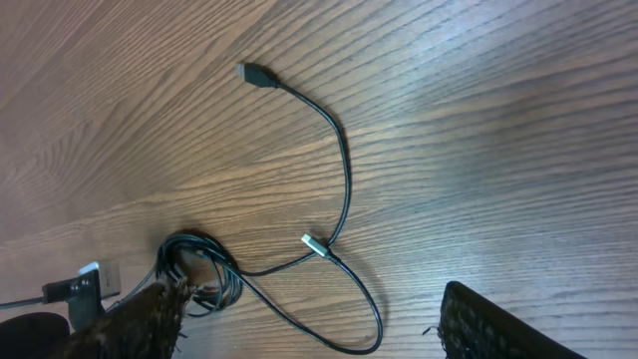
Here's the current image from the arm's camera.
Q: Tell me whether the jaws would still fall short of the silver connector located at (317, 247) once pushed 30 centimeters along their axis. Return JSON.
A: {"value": false}
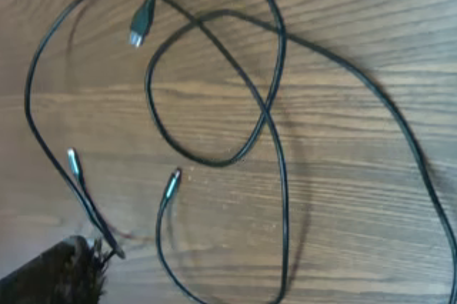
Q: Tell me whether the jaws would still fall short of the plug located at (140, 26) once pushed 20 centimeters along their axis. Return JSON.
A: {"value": true}
